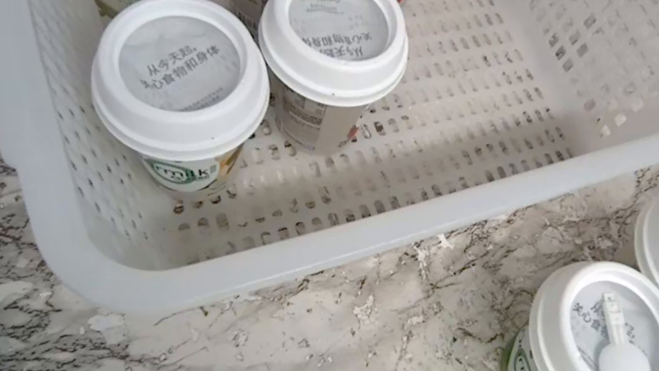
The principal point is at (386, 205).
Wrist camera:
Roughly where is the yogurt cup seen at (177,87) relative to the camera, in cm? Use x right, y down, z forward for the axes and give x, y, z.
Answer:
-8.9, -5.1, 23.7
